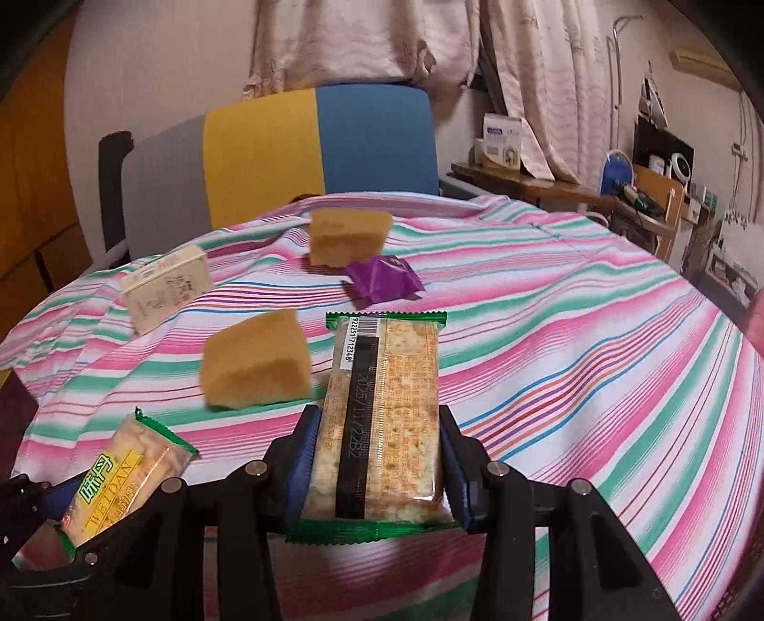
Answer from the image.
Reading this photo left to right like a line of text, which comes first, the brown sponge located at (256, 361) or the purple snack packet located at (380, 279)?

the brown sponge

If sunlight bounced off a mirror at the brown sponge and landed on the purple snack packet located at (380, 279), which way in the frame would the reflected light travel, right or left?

right

